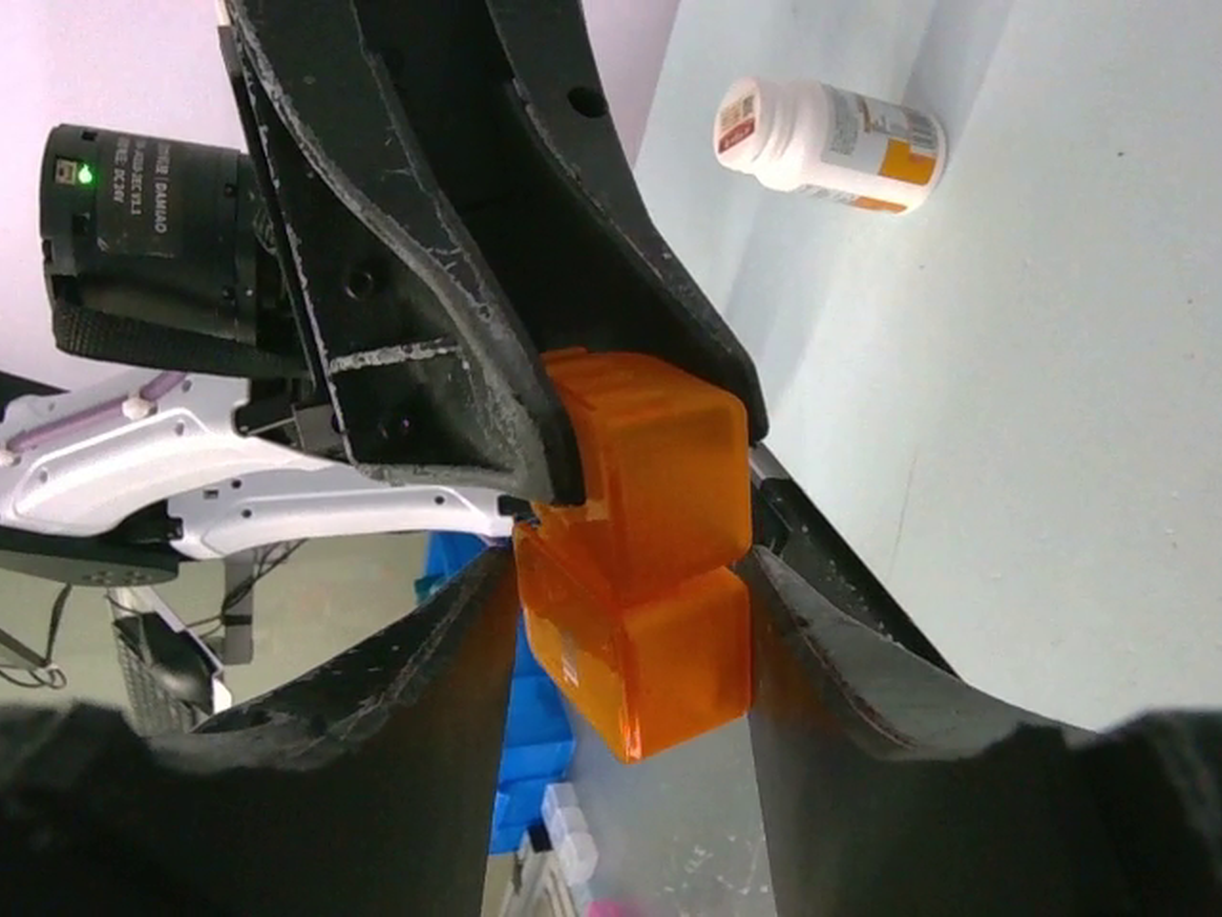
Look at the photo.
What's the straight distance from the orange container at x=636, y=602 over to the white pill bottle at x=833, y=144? 0.31 meters.
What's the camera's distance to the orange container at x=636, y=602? 0.11 meters.
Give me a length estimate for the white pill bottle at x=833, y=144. 0.11 meters.
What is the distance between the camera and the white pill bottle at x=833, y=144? 0.37 meters.
